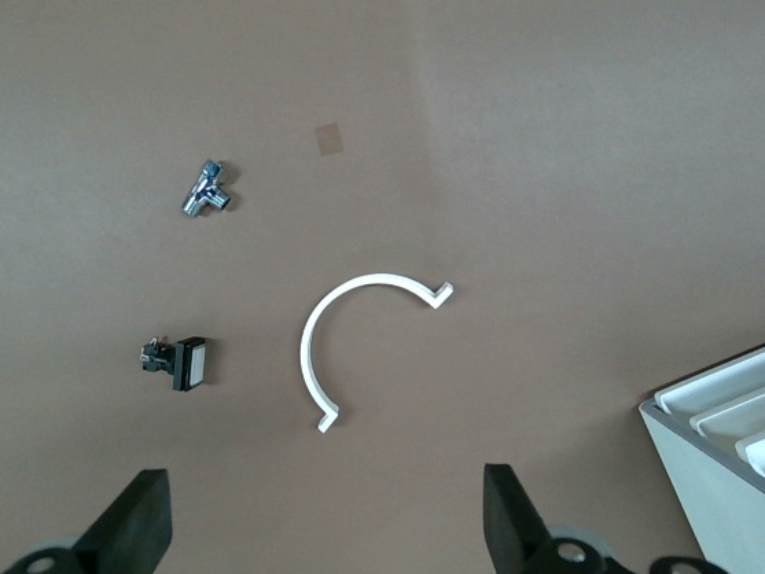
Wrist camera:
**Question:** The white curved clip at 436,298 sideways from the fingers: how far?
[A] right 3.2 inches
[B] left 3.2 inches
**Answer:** A

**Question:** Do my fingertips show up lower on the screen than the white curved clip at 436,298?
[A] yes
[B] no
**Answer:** A

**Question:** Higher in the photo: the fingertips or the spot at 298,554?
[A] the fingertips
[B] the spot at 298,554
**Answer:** A

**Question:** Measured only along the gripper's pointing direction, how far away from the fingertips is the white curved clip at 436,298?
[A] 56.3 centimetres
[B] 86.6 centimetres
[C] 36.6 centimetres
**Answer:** C

